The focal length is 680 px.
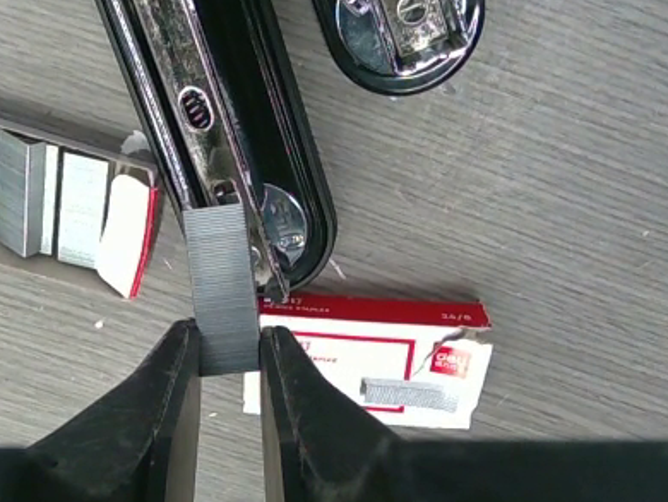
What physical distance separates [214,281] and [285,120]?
2.01 inches

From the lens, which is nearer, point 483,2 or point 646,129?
point 483,2

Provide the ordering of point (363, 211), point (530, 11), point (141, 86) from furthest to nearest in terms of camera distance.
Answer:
1. point (363, 211)
2. point (530, 11)
3. point (141, 86)

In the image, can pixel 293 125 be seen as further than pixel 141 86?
Yes

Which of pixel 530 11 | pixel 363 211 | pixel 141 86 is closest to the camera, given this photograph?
pixel 141 86

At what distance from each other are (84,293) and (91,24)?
0.266ft

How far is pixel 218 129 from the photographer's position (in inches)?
5.75

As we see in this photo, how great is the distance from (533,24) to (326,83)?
0.050 meters

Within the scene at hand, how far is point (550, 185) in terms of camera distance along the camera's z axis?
0.610 feet

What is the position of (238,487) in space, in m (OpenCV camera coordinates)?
(-0.034, 0.086, 0.240)

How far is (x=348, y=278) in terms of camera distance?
0.651 ft

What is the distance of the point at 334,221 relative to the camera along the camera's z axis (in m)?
0.185

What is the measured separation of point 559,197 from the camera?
0.188 metres

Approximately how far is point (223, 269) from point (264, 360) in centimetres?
2.3

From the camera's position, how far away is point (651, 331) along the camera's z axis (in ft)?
0.686

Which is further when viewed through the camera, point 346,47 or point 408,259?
point 408,259

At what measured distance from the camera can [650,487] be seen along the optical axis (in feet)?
0.116

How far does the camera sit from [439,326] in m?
0.190

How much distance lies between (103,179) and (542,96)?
11.4 cm

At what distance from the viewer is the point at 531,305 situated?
0.669ft

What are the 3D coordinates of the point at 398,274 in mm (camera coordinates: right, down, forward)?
(18, 7, 198)

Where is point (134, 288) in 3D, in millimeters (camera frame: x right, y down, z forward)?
(-56, 11, 183)
